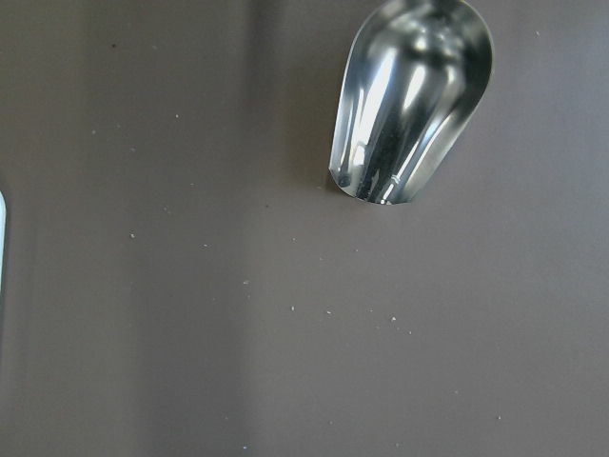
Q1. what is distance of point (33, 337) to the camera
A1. Looks like 14 in.

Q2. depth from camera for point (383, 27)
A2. Its depth is about 12 in.

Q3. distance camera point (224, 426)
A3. Close to 14 in.

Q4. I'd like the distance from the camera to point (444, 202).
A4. It's 14 in away.

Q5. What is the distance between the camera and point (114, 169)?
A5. About 13 in from the camera.

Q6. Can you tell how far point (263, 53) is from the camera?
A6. 13 in from the camera.

